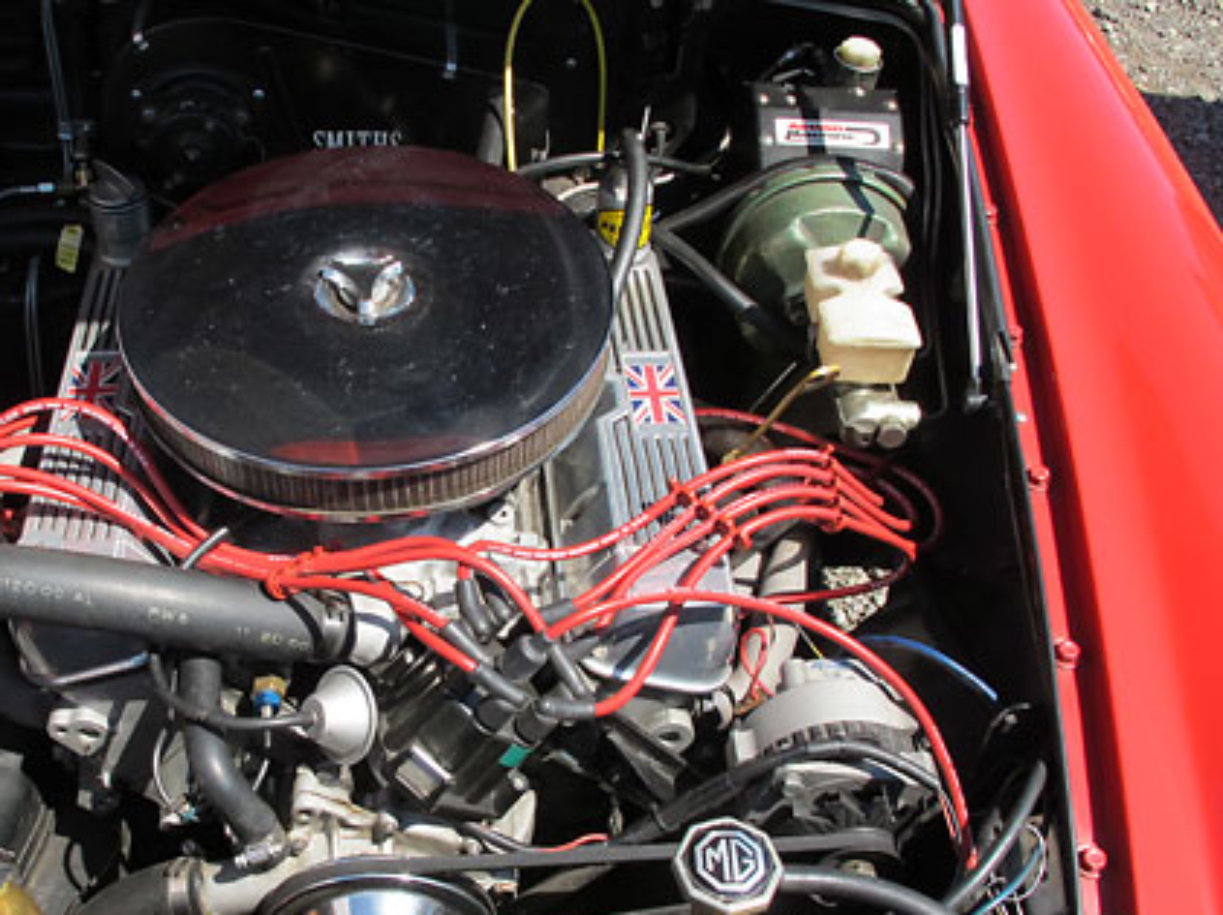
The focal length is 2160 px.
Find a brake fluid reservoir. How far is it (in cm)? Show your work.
Pixel: (861, 312)
Opposite edges: (835, 248), (887, 381)
Size in the image = √((887 - 835)² + (381 - 248)²) = 143 px
True size ≈ 10.7 cm
Distance = focal length · true size / size in the image = 2160 · 10.7 / 143 = 161.6 cm
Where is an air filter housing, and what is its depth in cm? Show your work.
Pixel: (364, 329)
Opposite edges: (126, 347), (608, 318)
Size in the image = √((608 - 126)² + (347 - 318)²) = 483 px
True size ≈ 34.6 cm
Distance = focal length · true size / size in the image = 2160 · 34.6 / 483 = 154.7 cm
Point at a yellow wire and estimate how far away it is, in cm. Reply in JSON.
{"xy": [509, 59], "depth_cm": 180.8}
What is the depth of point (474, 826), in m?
1.56
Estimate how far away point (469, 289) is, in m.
1.57
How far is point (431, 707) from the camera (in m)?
1.52
